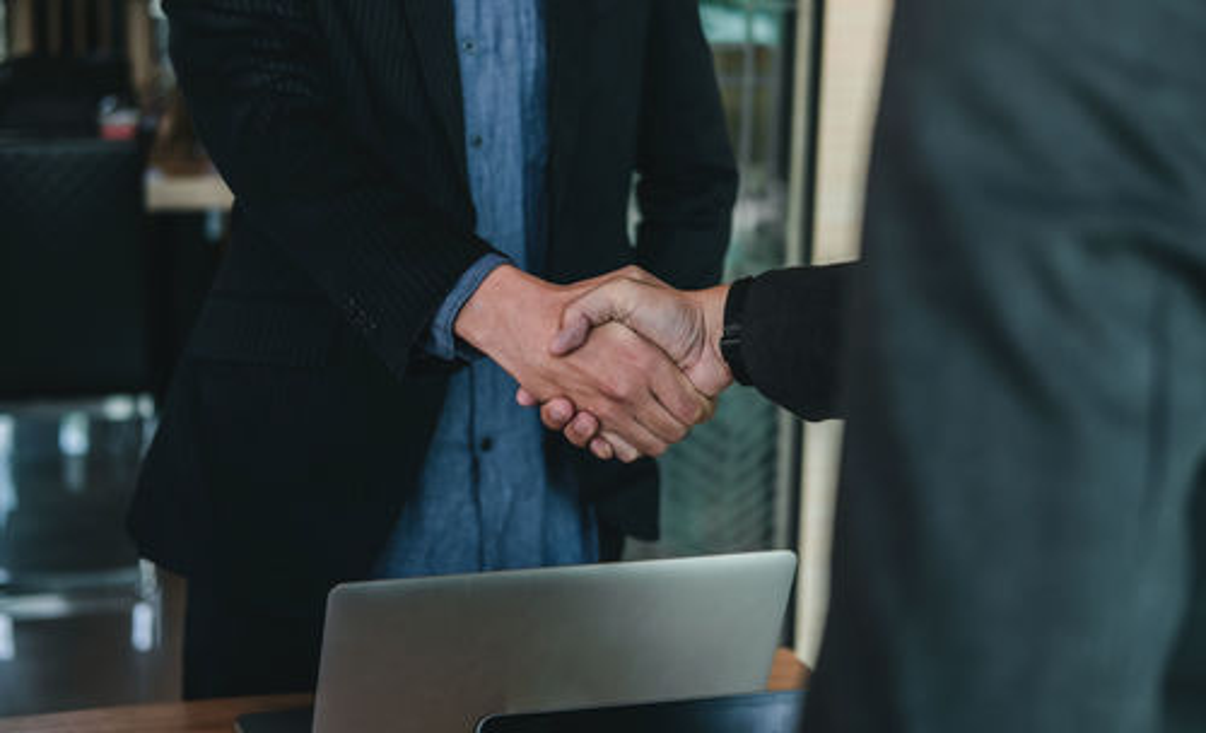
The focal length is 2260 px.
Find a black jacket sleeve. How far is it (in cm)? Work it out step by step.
Pixel: (797, 336)
Endpoints: (797, 268), (797, 413)
Apparent size = 413 - 268 = 145 px
Physical size ≈ 9.6 cm
Depth = focal length · physical size / apparent size = 2260 · 9.6 / 145 = 149.6 cm
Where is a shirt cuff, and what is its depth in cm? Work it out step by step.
Pixel: (454, 307)
Endpoints: (432, 355), (488, 254)
Apparent size = √((488 - 432)² + (355 - 254)²) = 115 px
Physical size ≈ 8.3 cm
Depth = focal length · physical size / apparent size = 2260 · 8.3 / 115 = 163.1 cm
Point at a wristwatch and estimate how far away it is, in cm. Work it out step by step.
Pixel: (734, 329)
Endpoints: (736, 379), (741, 278)
Apparent size = √((741 - 736)² + (379 - 278)²) = 101 px
Physical size ≈ 7.2 cm
Depth = focal length · physical size / apparent size = 2260 · 7.2 / 101 = 161.1 cm
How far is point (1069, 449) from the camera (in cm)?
91.3
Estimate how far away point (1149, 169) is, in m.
0.906
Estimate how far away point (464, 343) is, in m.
1.633
